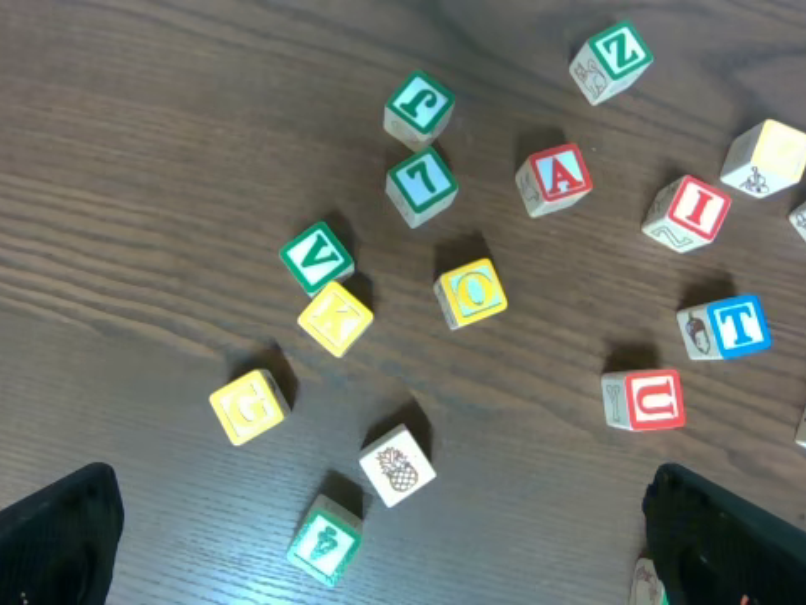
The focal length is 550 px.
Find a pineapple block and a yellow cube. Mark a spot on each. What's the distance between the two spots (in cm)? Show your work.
Pineapple block: at (398, 469), depth ~ 28.2 cm
Yellow cube: at (334, 320), depth ~ 29.1 cm
Gap in the image plane ~ 8.4 cm
Depth gap = 29.1 - 28.2 = 0.9 cm
Total distance = sqrt(gap in the image plane**2 + depth gap**2) = sqrt(8.4**2 + 0.9**2) = 8.4 cm
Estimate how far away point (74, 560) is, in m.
0.086
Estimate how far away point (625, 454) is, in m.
0.316
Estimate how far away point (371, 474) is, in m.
0.282
